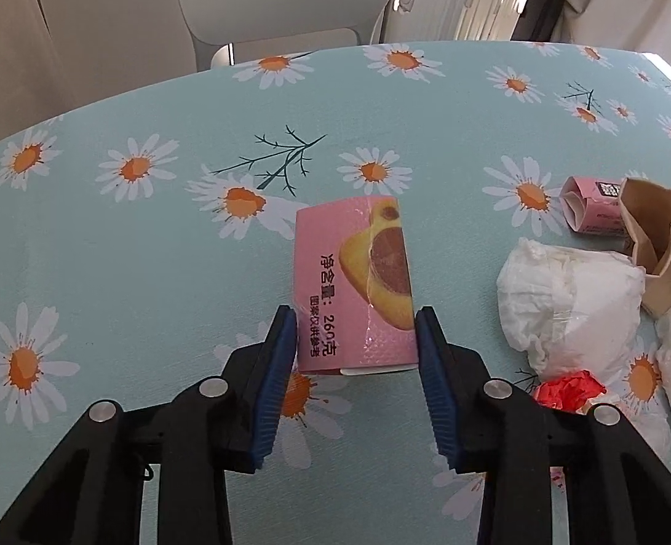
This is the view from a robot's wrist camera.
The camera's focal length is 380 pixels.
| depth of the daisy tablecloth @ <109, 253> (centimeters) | 17.5 |
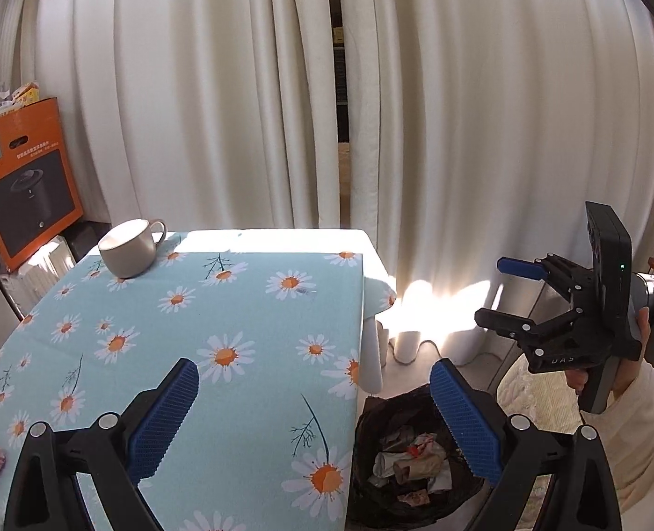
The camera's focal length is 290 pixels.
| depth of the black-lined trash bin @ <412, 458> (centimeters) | 48.0 |
